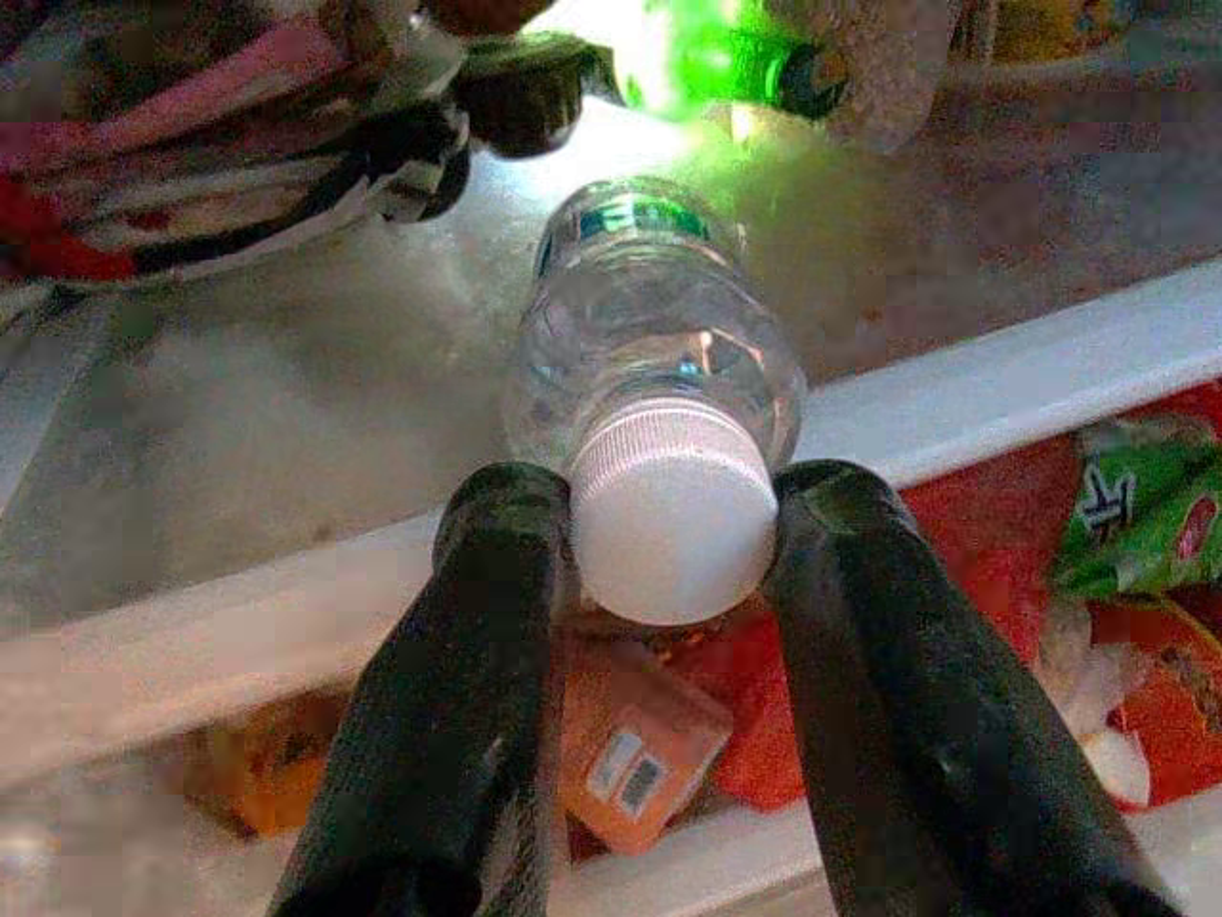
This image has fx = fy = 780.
Let me know whether the white cap exceeds 0.01 m in width. True or false? True
What's the z-distance of the bottle at (655, 392) from the camera? (in m) Number only. 0.105
Give the depth of the white cap relative to the camera. (in m) Number only. 0.091
